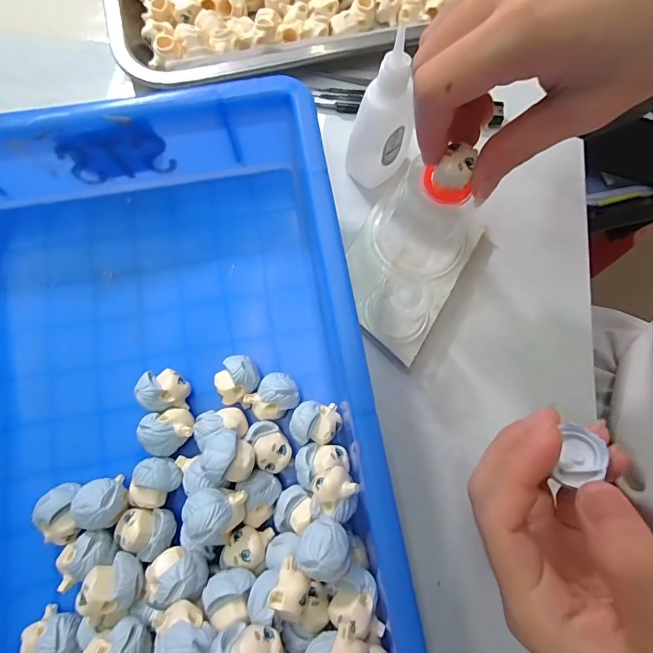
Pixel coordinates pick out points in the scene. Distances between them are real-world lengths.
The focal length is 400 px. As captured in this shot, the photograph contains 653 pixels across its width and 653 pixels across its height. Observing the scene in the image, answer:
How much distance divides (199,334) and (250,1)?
0.248 meters

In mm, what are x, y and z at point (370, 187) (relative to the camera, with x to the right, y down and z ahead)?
(30, -94, 275)

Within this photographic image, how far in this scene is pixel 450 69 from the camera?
143mm

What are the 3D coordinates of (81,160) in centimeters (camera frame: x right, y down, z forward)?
(-14.5, -9.8, 24.0)

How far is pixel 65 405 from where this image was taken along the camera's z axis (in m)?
0.235

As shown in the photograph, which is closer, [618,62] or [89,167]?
[618,62]

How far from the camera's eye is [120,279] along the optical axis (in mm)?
255

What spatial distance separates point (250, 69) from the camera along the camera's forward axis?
0.278 meters

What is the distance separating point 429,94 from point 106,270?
21.3cm

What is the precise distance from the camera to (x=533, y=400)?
0.239 m

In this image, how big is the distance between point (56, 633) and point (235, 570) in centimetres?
9.1

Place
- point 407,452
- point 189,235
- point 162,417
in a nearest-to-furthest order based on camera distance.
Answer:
point 162,417 → point 407,452 → point 189,235

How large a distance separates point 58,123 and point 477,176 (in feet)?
0.709

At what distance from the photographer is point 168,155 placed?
0.816ft

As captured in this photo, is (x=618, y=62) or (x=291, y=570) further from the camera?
(x=291, y=570)

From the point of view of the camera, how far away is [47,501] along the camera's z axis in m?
0.202

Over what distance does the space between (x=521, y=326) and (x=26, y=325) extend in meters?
0.304

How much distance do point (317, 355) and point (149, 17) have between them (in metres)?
0.267

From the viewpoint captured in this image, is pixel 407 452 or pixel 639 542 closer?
pixel 639 542

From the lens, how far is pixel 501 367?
244 millimetres

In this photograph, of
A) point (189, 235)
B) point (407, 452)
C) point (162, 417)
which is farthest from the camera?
point (189, 235)

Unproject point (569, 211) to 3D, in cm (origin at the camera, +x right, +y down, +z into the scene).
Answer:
(16.3, -7.7, 27.2)

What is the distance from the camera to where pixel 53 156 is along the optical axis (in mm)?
232
